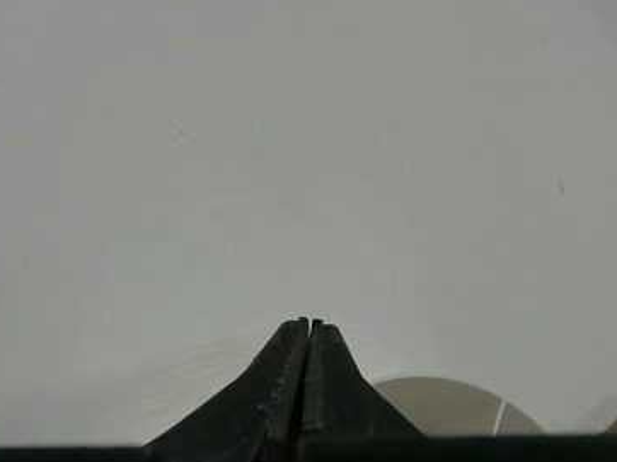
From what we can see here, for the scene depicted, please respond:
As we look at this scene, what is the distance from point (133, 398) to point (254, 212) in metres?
0.119

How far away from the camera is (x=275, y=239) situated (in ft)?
1.207

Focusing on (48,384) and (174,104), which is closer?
(48,384)

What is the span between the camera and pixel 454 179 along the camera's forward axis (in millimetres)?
427

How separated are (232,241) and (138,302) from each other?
60 millimetres

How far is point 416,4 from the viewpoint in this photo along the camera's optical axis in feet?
1.602

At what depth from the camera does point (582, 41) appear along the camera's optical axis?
534 mm

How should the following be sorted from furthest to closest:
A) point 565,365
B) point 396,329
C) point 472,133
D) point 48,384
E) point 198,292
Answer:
point 472,133 → point 565,365 → point 396,329 → point 198,292 → point 48,384

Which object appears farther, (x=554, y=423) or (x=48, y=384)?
(x=554, y=423)

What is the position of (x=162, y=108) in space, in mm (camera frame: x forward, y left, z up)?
(381, 81, 68)

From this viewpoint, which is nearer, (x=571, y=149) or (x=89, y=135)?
(x=89, y=135)

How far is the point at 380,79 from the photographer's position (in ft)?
1.459

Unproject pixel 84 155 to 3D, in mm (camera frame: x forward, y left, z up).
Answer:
(353, 116, 39)

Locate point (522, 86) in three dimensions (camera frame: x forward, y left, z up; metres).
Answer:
(0.487, -0.157, 0.106)

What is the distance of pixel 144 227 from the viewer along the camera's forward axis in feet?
1.136

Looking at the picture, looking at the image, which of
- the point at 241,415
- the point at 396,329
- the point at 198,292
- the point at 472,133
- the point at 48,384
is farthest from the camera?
the point at 472,133

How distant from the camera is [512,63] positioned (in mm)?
495

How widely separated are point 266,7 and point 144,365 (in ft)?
0.808

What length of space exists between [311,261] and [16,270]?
0.148 meters

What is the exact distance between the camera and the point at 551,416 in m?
0.375

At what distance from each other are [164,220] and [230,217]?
3.5 centimetres

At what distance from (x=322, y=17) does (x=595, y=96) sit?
224 millimetres

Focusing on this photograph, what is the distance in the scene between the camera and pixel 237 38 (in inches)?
16.53
